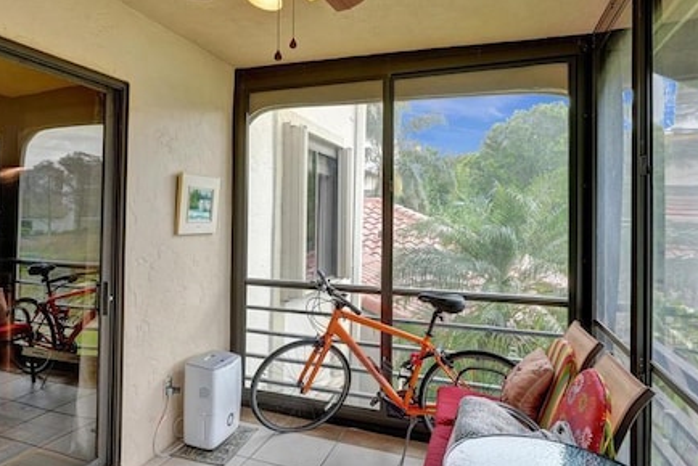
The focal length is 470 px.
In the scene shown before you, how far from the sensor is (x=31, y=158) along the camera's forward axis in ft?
6.89

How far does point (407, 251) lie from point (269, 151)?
4.86 feet

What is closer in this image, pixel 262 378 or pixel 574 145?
pixel 574 145

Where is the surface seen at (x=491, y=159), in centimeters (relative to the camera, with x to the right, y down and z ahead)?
(92, -49, 319)

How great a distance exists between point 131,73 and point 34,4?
23.9 inches

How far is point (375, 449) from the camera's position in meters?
3.07

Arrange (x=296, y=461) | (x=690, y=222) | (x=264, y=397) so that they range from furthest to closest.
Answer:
(x=264, y=397) → (x=296, y=461) → (x=690, y=222)

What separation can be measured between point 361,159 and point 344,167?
452mm

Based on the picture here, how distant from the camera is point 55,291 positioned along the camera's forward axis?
2331 mm

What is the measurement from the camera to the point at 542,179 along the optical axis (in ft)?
10.1

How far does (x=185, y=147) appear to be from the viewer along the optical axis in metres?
2.93

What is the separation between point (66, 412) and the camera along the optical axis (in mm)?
2409

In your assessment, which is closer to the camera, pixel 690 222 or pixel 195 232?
pixel 690 222

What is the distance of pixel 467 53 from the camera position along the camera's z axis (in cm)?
307

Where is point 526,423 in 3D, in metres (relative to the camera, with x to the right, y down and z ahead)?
(0.74, 0.80, 2.12)

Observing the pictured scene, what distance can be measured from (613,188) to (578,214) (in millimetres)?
462

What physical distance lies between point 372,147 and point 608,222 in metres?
1.59

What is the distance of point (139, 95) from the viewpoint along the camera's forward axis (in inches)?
99.3

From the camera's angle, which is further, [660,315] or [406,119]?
[406,119]

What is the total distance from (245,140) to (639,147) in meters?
2.49

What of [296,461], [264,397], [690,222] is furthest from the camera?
[264,397]

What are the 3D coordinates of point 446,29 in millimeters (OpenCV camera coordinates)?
(566, -1215, 2802)

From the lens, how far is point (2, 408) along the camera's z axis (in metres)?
2.13
